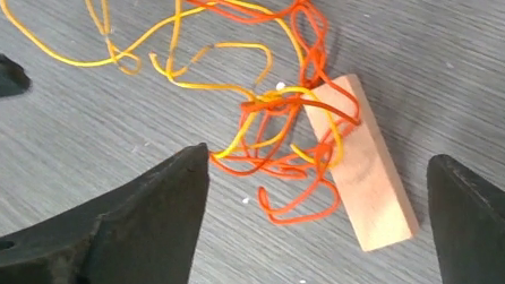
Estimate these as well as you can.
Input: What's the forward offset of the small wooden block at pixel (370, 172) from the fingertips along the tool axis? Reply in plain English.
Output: It's 0.030 meters.
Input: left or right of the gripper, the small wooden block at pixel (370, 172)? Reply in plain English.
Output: Right, as far as I can tell.
